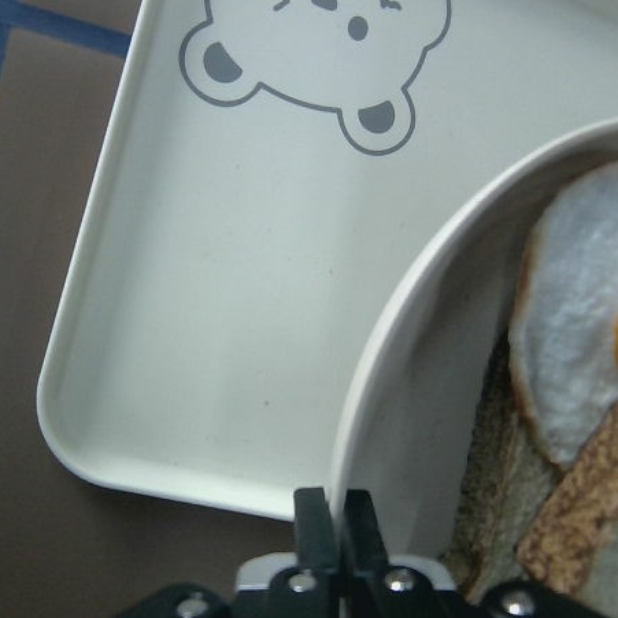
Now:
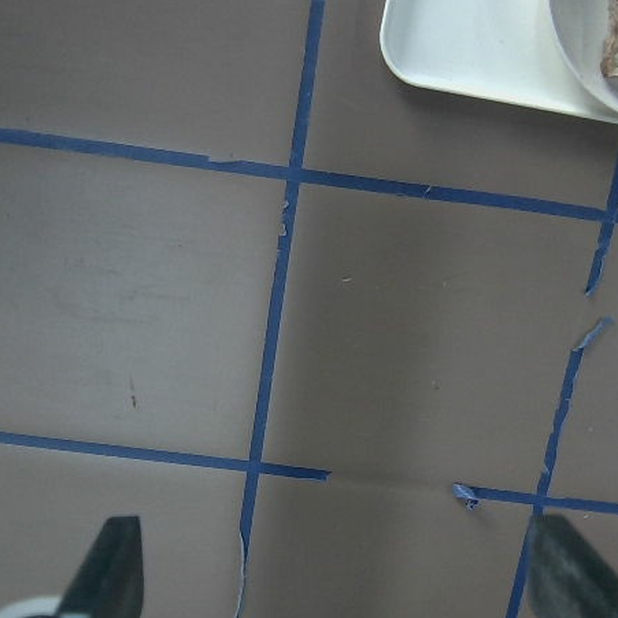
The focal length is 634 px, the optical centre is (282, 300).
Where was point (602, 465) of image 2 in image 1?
out of view
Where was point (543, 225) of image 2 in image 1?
out of view
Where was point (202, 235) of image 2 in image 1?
out of view
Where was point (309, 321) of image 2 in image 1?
out of view
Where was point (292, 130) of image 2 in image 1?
out of view
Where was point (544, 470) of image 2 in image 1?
out of view
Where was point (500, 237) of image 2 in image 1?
out of view
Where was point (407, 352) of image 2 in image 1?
out of view
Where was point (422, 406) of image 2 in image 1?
out of view
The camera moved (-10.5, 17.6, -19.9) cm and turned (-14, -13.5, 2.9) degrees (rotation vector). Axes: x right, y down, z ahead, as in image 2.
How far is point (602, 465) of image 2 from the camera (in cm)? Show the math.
In image 1: out of view, so can't triangulate
Estimated depth: about 52.1 cm
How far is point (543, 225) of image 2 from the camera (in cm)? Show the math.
In image 1: out of view, so can't triangulate
Estimated depth: about 47.9 cm
